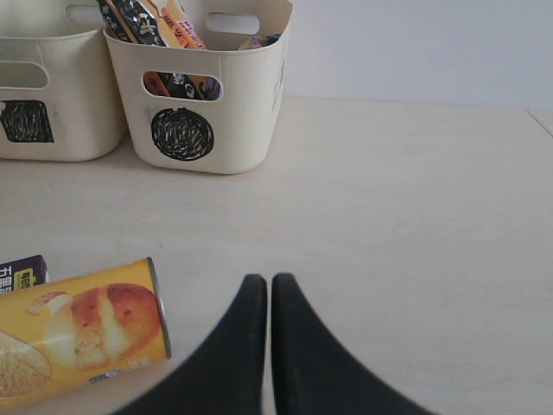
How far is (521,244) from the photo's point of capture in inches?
15.95

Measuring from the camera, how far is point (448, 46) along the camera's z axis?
1.982 feet

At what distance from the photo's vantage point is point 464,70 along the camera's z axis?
62.2cm

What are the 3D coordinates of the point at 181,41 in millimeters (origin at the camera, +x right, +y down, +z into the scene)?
(-107, -170, 491)

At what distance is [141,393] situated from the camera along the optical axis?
0.904 ft

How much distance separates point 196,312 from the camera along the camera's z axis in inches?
12.90

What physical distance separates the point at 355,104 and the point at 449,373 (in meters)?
0.442

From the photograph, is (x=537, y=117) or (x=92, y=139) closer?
(x=92, y=139)

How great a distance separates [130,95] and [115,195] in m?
0.104

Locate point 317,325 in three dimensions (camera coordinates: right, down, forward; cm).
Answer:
(0.9, 2.8, 8.8)

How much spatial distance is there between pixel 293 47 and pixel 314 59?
3.6 centimetres

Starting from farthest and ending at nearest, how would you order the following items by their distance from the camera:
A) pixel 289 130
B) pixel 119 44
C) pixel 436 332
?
pixel 289 130 > pixel 119 44 > pixel 436 332

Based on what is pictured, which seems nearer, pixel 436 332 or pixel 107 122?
pixel 436 332

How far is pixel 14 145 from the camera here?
473 mm

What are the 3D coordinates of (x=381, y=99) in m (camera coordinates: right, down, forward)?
(0.164, -0.138, 0.661)

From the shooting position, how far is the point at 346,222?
0.422 m

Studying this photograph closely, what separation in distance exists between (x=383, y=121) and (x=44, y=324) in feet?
1.623

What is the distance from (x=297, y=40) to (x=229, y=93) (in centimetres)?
25.0

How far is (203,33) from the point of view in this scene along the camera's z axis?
61.4 centimetres

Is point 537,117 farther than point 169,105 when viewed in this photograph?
Yes

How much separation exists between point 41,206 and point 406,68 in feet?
1.665

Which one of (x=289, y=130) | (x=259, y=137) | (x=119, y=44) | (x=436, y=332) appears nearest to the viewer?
(x=436, y=332)

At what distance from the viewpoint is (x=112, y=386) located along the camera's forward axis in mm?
278
